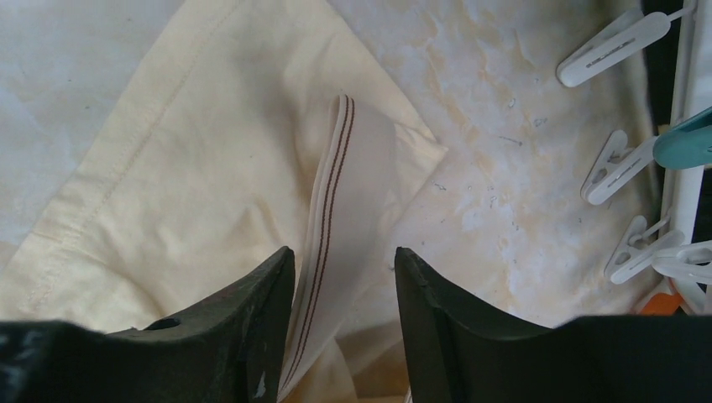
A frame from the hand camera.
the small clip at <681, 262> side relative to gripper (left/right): right
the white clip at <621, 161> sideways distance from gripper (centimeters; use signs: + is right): 18.5
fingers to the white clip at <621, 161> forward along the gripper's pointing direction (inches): 3.9
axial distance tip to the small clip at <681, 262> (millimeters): 44
